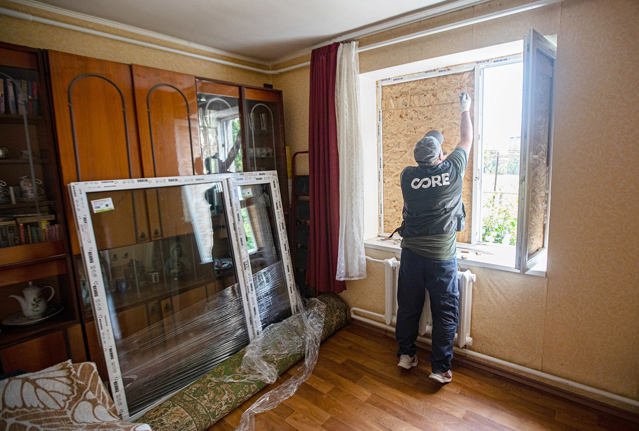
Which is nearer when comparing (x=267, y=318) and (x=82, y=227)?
(x=82, y=227)

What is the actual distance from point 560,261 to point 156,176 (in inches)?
107

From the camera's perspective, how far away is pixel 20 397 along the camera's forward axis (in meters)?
1.38

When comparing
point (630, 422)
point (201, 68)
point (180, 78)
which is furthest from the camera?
point (201, 68)

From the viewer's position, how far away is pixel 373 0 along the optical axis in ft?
6.99

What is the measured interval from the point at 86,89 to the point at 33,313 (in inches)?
54.7

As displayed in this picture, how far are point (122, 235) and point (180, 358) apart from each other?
0.92 metres

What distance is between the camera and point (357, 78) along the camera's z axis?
2678 millimetres

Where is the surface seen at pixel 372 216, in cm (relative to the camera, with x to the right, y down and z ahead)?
(49, 1, 306)

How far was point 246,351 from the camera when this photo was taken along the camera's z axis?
94.7 inches

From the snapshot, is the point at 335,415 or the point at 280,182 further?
the point at 280,182

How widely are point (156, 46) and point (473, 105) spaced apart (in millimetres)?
2476

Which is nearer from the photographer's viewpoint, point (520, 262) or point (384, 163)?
point (520, 262)

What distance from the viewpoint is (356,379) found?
233 cm

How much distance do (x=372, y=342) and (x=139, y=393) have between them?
1.73 meters

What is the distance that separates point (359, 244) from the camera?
2.81m

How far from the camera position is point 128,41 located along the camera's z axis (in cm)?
245

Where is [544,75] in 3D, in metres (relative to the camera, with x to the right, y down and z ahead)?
(1.26, -0.79, 1.86)

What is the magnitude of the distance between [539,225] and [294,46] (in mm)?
2463

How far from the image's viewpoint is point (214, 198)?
2.65 metres

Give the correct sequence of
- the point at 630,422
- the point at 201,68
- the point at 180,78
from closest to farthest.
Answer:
the point at 630,422 < the point at 180,78 < the point at 201,68

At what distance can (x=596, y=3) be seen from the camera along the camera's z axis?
5.85 ft

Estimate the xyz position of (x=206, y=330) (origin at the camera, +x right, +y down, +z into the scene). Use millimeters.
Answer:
(-826, 841, 2422)
